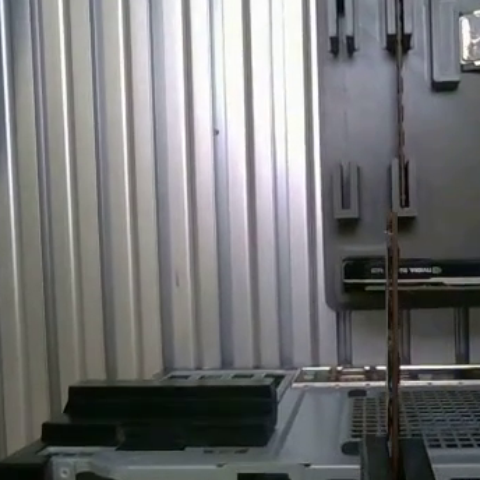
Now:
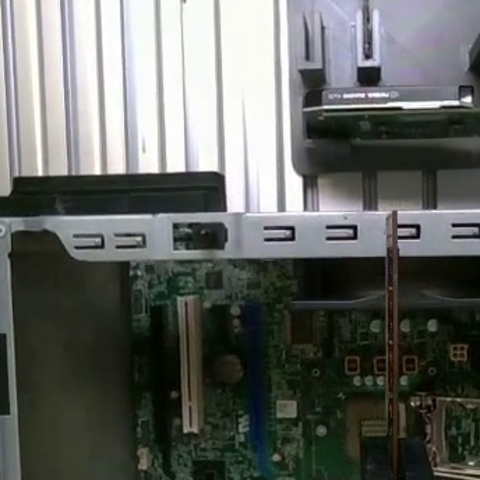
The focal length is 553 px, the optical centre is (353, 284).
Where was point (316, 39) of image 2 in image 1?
[352, 189]
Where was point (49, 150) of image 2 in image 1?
[83, 281]
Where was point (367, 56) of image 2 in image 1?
[404, 206]
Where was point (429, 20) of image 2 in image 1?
[462, 162]
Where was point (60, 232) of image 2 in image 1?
out of view
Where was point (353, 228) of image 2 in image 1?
hidden
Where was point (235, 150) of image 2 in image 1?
[268, 287]
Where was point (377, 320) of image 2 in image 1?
hidden
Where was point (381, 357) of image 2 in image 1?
out of view
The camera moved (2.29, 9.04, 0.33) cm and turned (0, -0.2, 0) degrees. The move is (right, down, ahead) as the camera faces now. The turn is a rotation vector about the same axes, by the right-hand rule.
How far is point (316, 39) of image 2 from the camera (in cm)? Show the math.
Same point in image 1: (352, 189)
Lens distortion: small
With the camera's turn undone = (352, 189) rotated by (0, 0.2, 0) degrees = (354, 189)
Parallax in y = 189 - 39 = 150 px
Pixels from centre = 189 - 284 = -95 px
Depth = (focal length * move down - pixels from centre * move ahead) / parallax = (553 * 9.04 - (-95) * 0.33) / 150 = (4999.12 - (-31.35)) / 150 = 5030.47 / 150 = 33.5 cm
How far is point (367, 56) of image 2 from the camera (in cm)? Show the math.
Same point in image 1: (404, 206)
Lens distortion: small
With the camera's turn undone = (404, 206) rotated by (0, 0.2, 0) degrees = (406, 206)
Parallax in y = 206 - 56 = 150 px
Pixels from centre = 206 - 284 = -78 px
Depth = (focal length * move down - pixels from centre * move ahead) / parallax = (553 * 9.04 - (-78) * 0.33) / 150 = (4999.12 - (-25.74)) / 150 = 5024.86 / 150 = 33.5 cm
